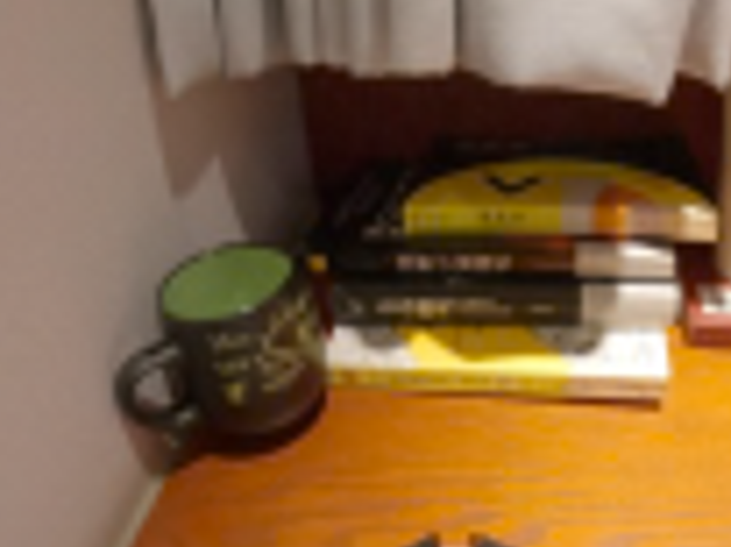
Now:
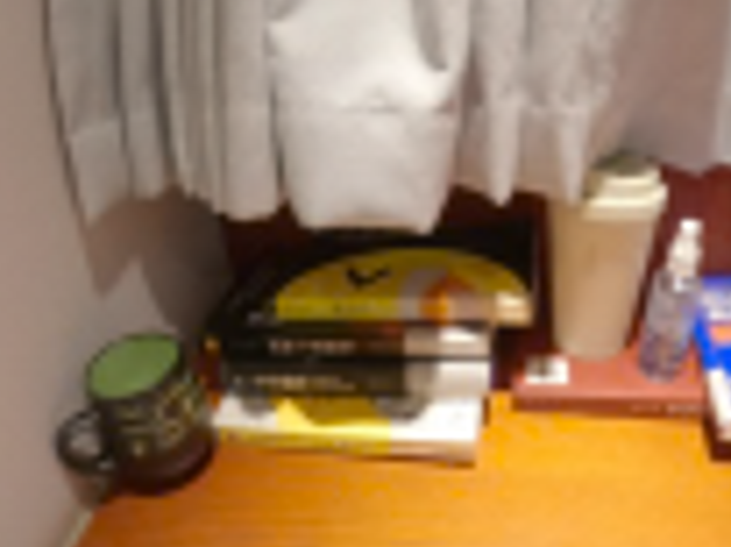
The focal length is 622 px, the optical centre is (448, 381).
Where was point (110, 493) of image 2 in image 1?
[186, 456]
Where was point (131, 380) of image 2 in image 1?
[226, 299]
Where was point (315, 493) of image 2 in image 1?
[472, 447]
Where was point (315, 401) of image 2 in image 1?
[460, 332]
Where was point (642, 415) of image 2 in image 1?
out of view
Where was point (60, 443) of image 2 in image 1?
[122, 388]
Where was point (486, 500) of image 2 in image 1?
[685, 450]
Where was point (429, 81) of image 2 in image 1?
out of view
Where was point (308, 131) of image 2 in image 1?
out of view
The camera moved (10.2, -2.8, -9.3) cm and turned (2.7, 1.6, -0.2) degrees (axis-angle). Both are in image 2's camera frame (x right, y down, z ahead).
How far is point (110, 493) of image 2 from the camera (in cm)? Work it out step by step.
Match in image 1: (186, 456)
Lens distortion: too large to triangulate
Depth ~ 44.7 cm
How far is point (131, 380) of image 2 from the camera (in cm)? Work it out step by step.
Match in image 1: (226, 299)
Lens distortion: too large to triangulate
Depth ~ 40.2 cm
